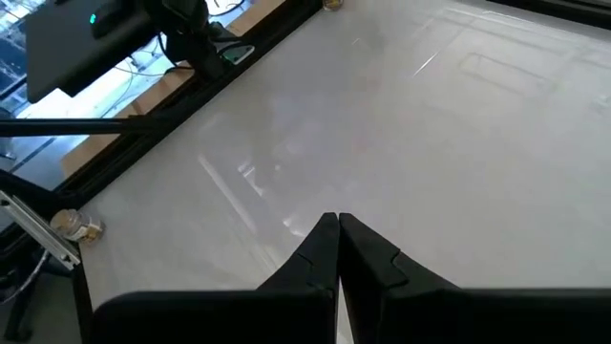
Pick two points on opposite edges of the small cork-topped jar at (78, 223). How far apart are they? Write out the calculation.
Actual size: about 4.1 cm
Endpoints: (71, 240), (83, 213)
Size in the image = sqrt((83 - 71)^2 + (240 - 213)^2) = 30 px
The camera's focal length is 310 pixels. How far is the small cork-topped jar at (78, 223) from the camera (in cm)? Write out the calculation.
Depth = focal length * actual size / size in the image = 310 * 4.1 / 30 = 42.4 cm
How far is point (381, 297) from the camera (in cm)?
6.0
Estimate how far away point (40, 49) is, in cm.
81.1
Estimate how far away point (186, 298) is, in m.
0.04
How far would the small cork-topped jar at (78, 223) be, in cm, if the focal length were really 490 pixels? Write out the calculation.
Depth = focal length * actual size / size in the image = 490 * 4.1 / 30 = 67.0 cm
